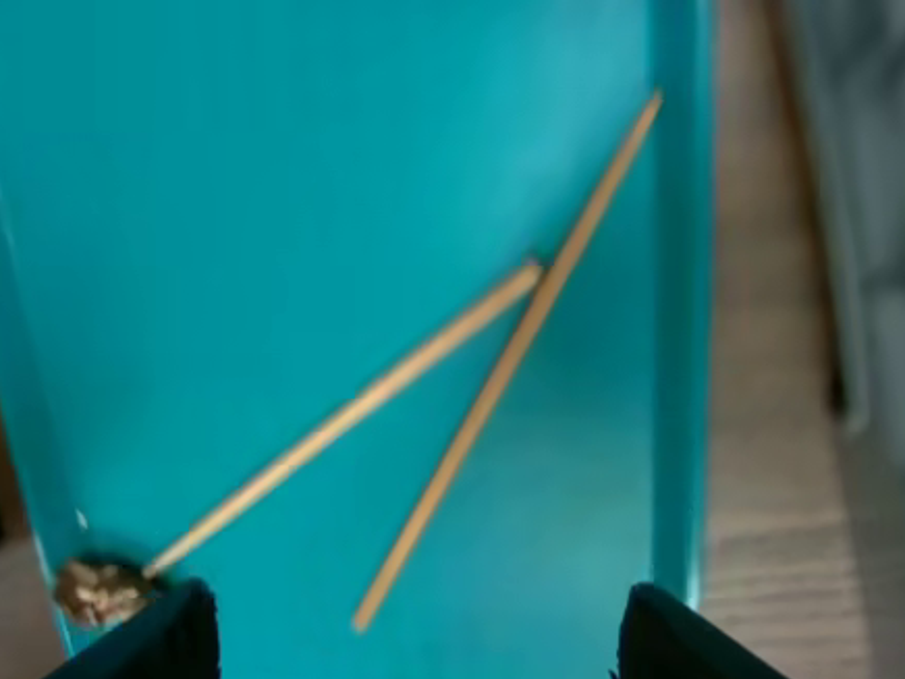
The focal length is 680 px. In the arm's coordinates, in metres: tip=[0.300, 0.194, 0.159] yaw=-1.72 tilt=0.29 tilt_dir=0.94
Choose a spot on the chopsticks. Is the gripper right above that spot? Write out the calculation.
Chopsticks: at (482, 410)
Where the gripper would land: (533, 342)
Gap right in the image ≈ -0.018 m
Gap up in the image ≈ -0.029 m
Image right, in the arm's axes = (cos(yaw), sin(yaw)) = (cos(-1.72), sin(-1.72)) = (-0.149, -0.989)
Image up, in the arm's axes = (-sin(yaw), cos(yaw)) = (0.989, -0.149)
Move = gap right * image right + gap up * image up = -0.018 * (-0.149, -0.989) + (-0.029) * (0.989, -0.149) = (-0.026, 0.022) m
New position = tip + move = (0.300, 0.194) + (-0.026, 0.022) = (0.274, 0.216) m
Length of the move = sqrt((-0.026)^2 + 0.022^2) = 0.034 m
Lined up (within 0.02 m)? 0.034 >= 0.02, so no
